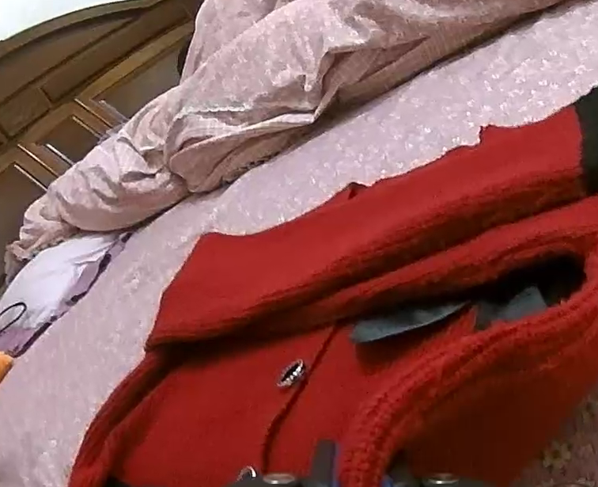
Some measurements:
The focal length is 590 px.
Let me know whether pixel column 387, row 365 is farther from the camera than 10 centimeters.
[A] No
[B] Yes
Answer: B
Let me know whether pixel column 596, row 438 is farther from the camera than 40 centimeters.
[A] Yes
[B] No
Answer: B
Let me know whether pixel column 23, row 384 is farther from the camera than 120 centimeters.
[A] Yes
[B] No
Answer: B
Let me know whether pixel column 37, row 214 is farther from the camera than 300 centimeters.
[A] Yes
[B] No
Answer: B
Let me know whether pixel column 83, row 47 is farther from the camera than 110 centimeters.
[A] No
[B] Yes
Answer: B
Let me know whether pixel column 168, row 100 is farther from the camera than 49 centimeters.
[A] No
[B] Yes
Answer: B
